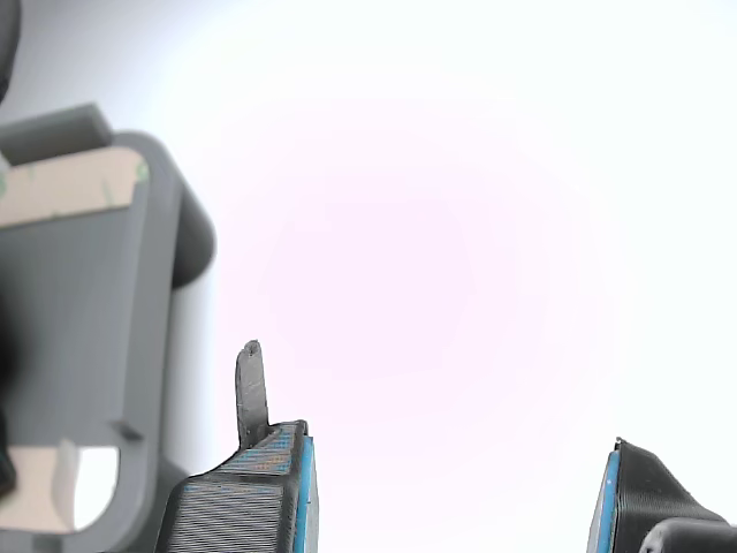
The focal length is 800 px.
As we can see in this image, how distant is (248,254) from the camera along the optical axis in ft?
1.098

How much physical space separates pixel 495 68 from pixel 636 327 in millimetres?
145

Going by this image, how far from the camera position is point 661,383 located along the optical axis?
275 millimetres

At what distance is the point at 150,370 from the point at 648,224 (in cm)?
20.1

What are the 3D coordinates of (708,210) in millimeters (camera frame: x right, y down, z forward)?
(136, -35, 304)

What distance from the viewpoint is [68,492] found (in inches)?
9.53

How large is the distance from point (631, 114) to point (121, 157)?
0.223 meters

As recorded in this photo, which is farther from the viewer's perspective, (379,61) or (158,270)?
(379,61)

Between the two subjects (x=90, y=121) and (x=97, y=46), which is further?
(x=97, y=46)

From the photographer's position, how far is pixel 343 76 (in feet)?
1.212

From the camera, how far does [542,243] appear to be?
1.031ft

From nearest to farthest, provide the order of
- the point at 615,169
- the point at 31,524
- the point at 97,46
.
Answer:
the point at 31,524 < the point at 615,169 < the point at 97,46

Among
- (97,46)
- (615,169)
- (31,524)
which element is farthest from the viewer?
(97,46)

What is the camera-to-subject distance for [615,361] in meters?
0.283

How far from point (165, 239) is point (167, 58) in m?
0.170

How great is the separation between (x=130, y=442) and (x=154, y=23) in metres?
0.270

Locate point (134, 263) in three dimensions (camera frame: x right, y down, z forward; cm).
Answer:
(-8.2, -1.1, 25.2)

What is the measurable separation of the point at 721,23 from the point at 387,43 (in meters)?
0.177

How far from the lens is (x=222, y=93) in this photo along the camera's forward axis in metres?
0.379

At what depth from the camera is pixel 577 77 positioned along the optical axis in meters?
0.350

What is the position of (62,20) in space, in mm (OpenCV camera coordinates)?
(-205, -176, 438)

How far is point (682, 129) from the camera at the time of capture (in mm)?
326

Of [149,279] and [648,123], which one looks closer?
[149,279]
